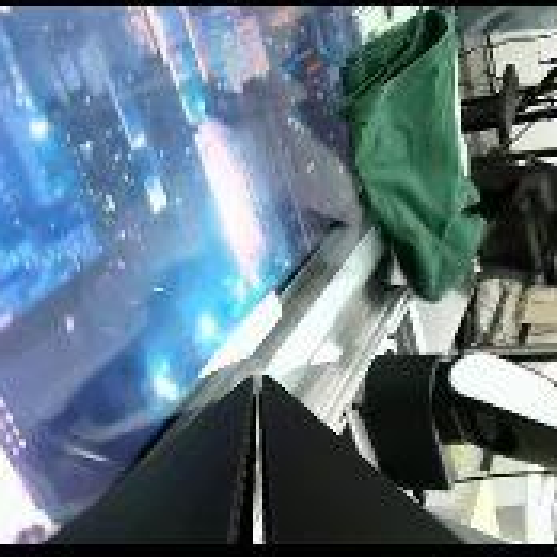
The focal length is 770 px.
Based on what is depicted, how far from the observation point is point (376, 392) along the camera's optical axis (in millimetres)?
777

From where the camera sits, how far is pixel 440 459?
2.518ft

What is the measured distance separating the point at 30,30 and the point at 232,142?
0.736 feet

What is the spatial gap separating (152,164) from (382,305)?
428 millimetres

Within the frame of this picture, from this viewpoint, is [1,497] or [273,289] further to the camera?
[273,289]

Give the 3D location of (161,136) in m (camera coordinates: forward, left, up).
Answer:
(0.565, 0.086, 0.105)

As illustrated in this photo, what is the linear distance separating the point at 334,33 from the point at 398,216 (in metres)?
0.22

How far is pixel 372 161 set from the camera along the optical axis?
86.9 centimetres

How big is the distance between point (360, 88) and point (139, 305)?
440mm

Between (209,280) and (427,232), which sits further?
(427,232)

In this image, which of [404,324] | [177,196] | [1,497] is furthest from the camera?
[404,324]

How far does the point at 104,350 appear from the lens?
50.0 centimetres

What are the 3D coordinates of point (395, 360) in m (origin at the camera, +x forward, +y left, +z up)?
(0.798, -0.121, -0.084)

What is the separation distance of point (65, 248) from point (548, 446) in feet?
1.56

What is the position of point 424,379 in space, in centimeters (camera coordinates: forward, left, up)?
(75.8, -14.3, -9.9)

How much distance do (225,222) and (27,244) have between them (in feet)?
0.71

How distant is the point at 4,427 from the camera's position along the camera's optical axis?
1.397ft

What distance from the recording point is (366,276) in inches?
34.30

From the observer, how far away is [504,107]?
2262 mm

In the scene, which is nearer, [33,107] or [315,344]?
[33,107]

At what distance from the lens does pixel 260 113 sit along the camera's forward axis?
69.4cm

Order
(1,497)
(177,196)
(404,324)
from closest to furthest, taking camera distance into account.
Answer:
(1,497) < (177,196) < (404,324)

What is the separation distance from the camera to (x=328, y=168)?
2.677ft
